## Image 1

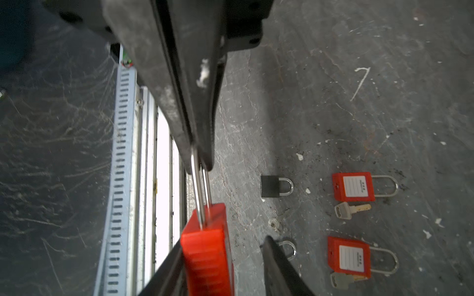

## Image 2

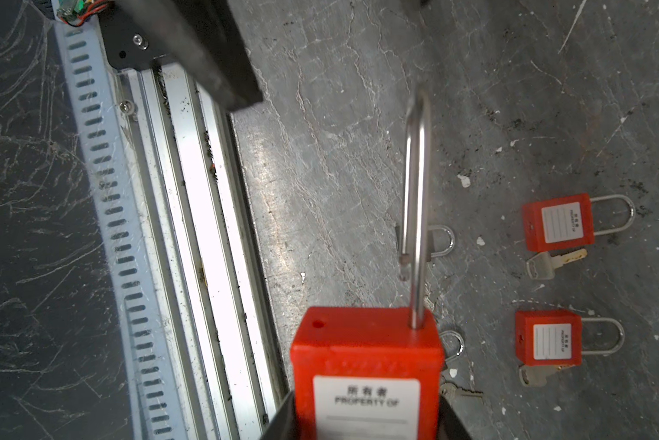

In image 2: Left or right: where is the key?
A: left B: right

B

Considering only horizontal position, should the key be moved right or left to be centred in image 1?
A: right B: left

B

